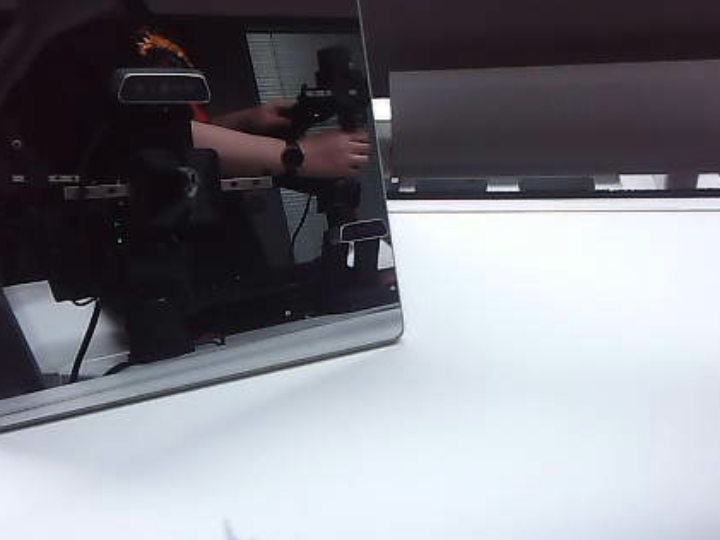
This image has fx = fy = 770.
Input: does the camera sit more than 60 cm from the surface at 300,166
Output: No
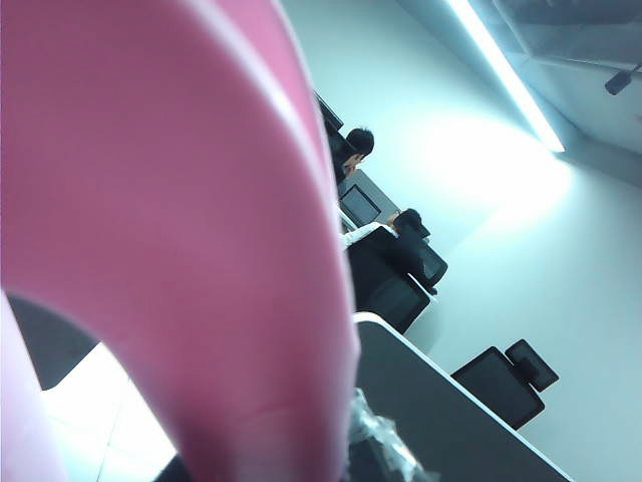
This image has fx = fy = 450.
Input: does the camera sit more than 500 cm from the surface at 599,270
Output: No
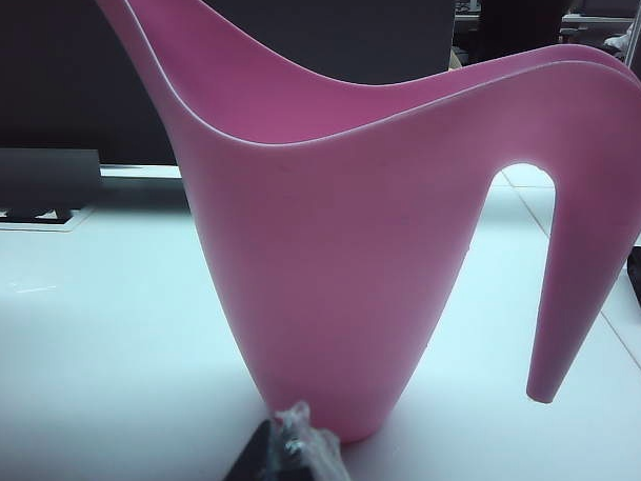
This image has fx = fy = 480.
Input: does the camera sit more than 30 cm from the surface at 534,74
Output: No
